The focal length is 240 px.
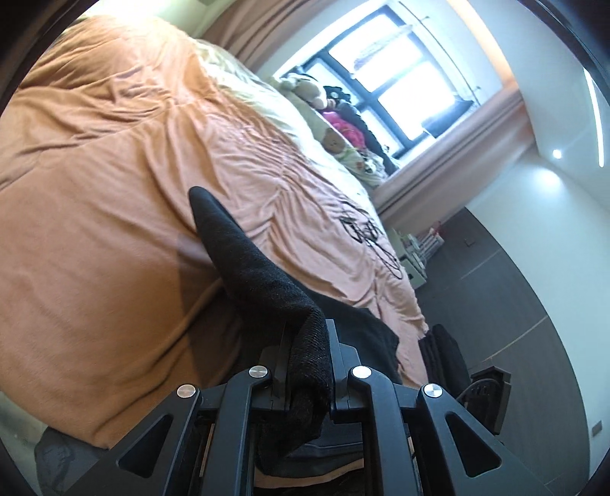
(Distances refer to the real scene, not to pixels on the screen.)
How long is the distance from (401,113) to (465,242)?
1.511 meters

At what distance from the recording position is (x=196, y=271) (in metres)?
0.276

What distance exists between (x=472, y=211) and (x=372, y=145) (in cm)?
109.0

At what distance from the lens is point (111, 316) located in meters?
0.161

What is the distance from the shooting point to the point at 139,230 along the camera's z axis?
0.237 m

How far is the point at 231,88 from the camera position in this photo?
0.726 metres

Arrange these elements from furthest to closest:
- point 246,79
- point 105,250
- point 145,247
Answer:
point 246,79 → point 145,247 → point 105,250

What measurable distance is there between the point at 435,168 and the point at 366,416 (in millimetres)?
1856

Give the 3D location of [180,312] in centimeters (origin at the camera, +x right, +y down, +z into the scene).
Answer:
(-13.7, 5.2, 22.7)

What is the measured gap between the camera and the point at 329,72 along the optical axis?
5.764 ft

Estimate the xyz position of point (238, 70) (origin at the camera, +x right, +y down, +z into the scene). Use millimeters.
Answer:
(-350, -994, 856)

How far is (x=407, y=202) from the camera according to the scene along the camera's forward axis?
65.52 inches

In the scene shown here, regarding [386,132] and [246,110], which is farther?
[386,132]

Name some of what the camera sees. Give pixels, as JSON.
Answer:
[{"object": "bed", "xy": [95, 229]}]

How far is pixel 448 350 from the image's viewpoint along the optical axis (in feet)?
2.154

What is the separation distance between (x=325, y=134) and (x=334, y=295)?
1397 mm

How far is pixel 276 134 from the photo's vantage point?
2.722 feet

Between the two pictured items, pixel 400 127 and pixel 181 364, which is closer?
pixel 181 364
